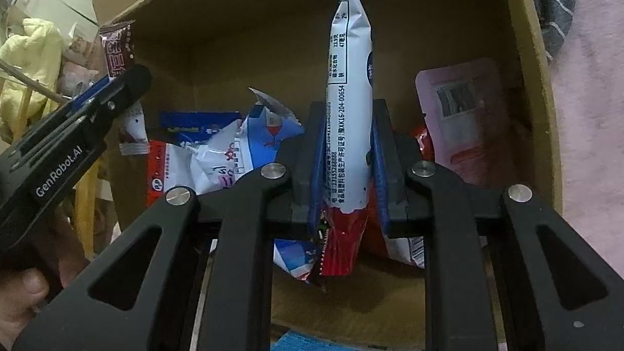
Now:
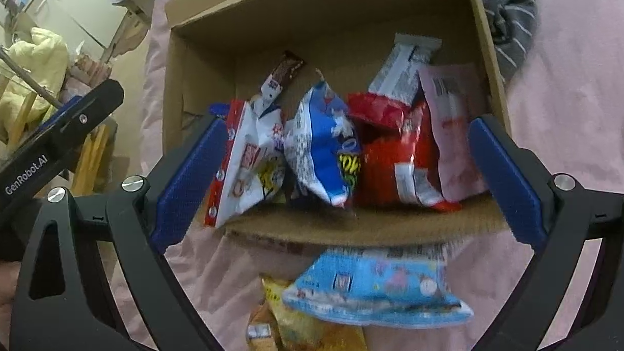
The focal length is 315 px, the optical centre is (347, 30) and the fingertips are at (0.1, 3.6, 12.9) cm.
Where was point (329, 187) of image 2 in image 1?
[289, 252]
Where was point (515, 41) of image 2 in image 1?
[553, 25]
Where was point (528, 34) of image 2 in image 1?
[569, 13]
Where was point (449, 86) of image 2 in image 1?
[460, 99]
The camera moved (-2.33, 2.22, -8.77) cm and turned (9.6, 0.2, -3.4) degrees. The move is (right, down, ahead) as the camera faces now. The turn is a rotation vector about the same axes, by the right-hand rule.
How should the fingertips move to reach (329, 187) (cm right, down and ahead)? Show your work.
Same point in image 1: (289, 252)
Lens distortion: too large to triangulate
Depth ~ 18.8 cm
Right of the camera ~ -1.2 cm
Down from the camera ~ 10.2 cm
Offset = (right, down, depth) - fingertips = (-1.2, 10.2, 18.8) - (0.1, 3.6, 12.9) = (-1.3, 6.6, 5.9) cm
Between the fingers? no
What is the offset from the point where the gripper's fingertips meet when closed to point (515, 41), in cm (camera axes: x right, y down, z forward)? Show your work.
Same point in image 1: (553, 25)
Lens distortion: significant, but it mostly cancels in the depth
Without the rotation = (553, 25) rotated by (-9.6, -0.2, 3.4) degrees = (553, 91)
Parallax in y = 91 - 41 = 50 px
Pixels from centre = 91 - 30 = 61 px
Depth = (focal length * move down - pixels from centre * move ahead) / parallax = (315 * 2.22 - 61 * (-8.77)) / 50 = (699.3 - (-534.97)) / 50 = 1234.27 / 50 = 24.7 cm
Right of the camera ~ 14.7 cm
Down from the camera ~ 0.9 cm
Offset = (right, down, depth) - fingertips = (14.7, 0.9, 24.7) - (0.1, 3.6, 12.9) = (14.6, -2.7, 11.8) cm
Between the fingers? no
